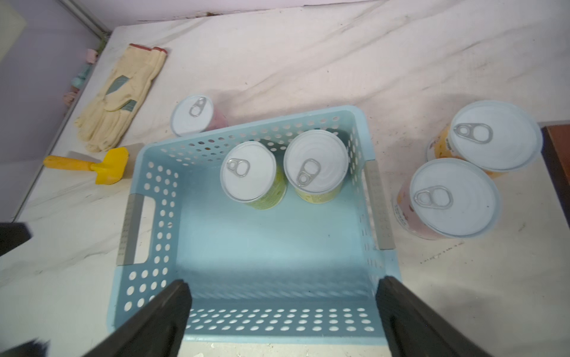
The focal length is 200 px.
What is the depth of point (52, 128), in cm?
51.9
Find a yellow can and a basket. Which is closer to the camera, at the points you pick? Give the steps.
Yellow can: at (491, 135), depth ≈ 20.6 cm
Basket: at (282, 270), depth ≈ 26.6 cm
Compare the depths: 20.6 < 26.6
Closer: yellow can
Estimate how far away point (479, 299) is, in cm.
21.6
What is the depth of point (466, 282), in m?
0.223
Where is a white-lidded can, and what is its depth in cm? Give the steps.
Position in the image: (252, 177)
Edges: (232, 199), (274, 156)
Size in pixels = √((274 − 232)² + (199 − 156)²) = 60 px
True size ≈ 7.1 cm
Depth = focal length × true size / size in pixels = 200 × 7.1 / 60 = 23.7 cm
